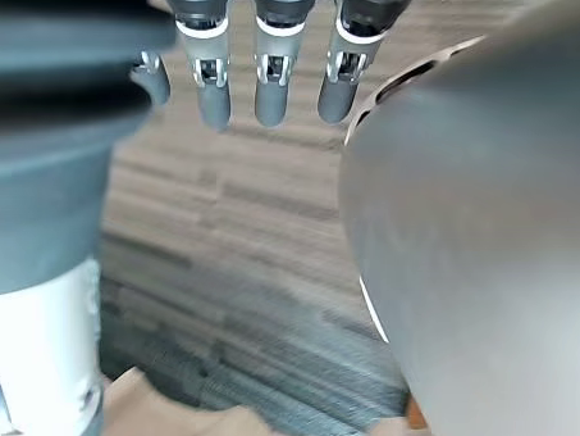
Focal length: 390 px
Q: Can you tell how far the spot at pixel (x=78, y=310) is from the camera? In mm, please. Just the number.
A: 71
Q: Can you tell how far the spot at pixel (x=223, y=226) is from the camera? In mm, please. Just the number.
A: 752
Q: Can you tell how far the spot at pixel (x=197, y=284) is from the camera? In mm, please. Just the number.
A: 798
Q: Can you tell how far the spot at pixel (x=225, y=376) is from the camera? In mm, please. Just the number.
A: 810
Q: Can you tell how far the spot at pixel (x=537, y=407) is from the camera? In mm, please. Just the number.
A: 81
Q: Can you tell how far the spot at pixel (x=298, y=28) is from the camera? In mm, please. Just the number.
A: 135
